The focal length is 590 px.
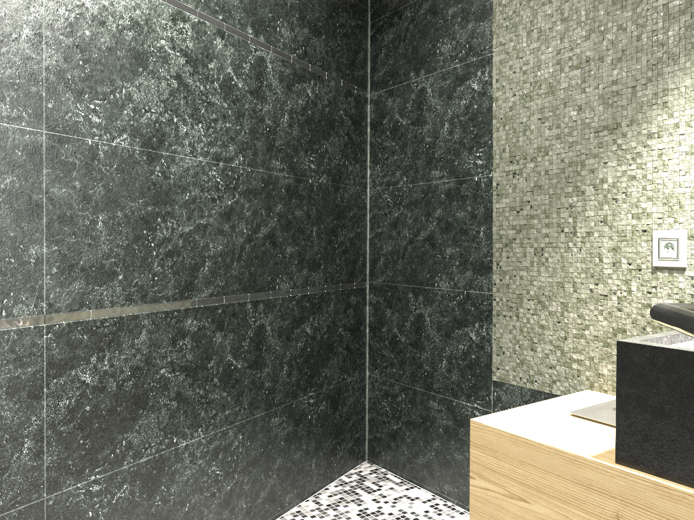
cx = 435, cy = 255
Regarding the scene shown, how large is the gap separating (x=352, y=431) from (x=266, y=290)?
3.78ft

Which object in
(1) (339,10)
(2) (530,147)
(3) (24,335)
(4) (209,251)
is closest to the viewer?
(3) (24,335)

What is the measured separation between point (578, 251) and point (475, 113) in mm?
891

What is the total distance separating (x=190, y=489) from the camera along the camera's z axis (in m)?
2.30

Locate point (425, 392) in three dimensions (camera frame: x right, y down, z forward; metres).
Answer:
(-0.05, 0.72, 3.13)

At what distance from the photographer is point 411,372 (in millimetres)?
3220

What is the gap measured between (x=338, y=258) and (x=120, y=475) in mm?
1531

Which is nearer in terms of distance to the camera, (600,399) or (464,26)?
(600,399)

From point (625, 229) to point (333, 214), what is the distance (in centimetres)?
160

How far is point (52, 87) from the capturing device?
1.78 meters

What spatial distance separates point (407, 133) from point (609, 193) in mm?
1341

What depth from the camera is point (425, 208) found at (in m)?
3.12

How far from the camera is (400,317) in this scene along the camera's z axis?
3292 mm

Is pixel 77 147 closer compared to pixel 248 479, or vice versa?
pixel 77 147

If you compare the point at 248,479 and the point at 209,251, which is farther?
the point at 248,479

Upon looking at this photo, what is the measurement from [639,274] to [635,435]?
81 cm

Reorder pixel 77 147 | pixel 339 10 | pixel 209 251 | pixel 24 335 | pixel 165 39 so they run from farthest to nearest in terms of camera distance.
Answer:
1. pixel 339 10
2. pixel 209 251
3. pixel 165 39
4. pixel 77 147
5. pixel 24 335

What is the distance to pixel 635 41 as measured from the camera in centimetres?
218

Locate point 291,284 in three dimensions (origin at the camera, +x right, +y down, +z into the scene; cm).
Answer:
(-70, 14, 286)

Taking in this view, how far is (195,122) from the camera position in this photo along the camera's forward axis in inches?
90.4

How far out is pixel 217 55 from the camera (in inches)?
94.4

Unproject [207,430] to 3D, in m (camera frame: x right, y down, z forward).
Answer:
(-0.92, 0.70, 2.38)

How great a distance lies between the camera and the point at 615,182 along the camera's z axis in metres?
2.25
